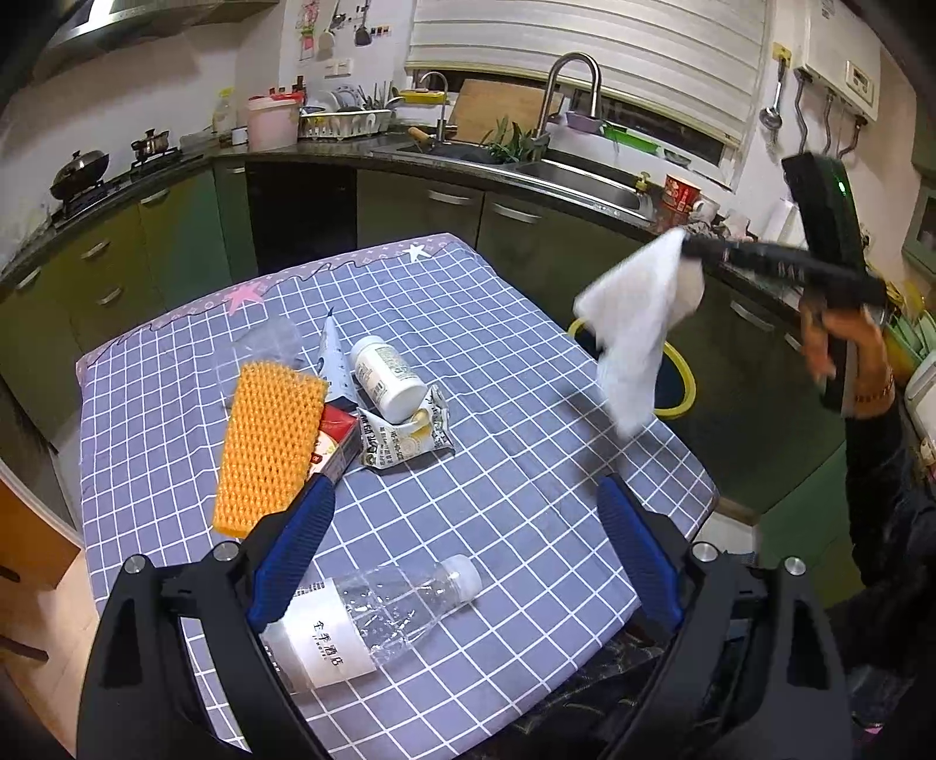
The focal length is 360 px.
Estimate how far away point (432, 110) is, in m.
1.144
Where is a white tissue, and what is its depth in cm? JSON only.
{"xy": [654, 289], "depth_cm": 23.1}
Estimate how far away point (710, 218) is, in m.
0.893
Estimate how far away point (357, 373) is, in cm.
32.2
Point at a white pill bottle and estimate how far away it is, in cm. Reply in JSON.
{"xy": [391, 383], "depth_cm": 29.4}
